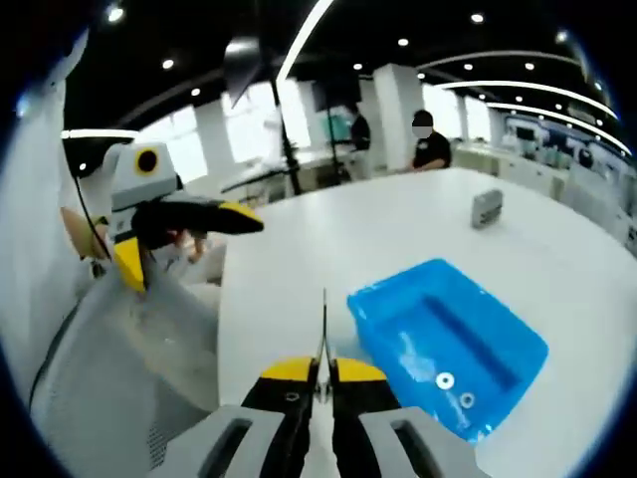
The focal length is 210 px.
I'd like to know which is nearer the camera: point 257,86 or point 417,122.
Point 417,122
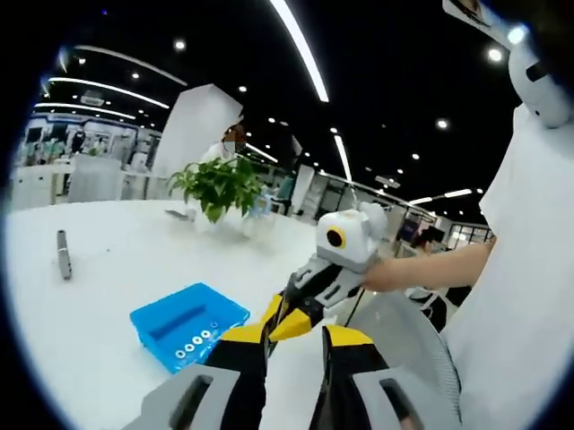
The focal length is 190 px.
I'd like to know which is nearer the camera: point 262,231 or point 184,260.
Point 184,260
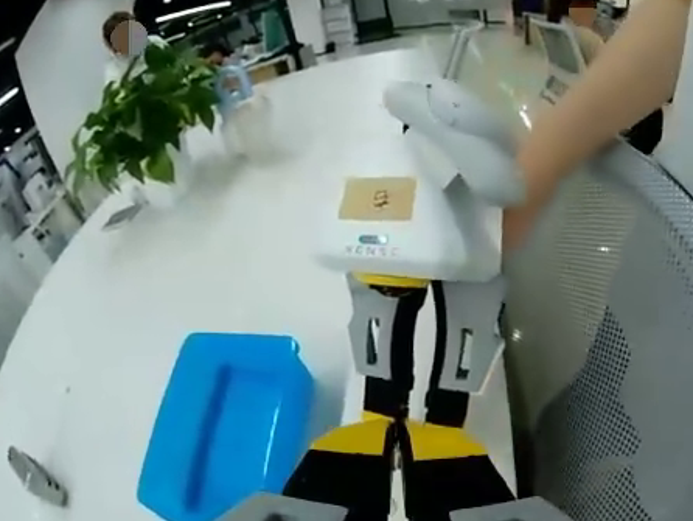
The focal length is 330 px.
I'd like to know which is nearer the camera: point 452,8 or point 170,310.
Point 170,310
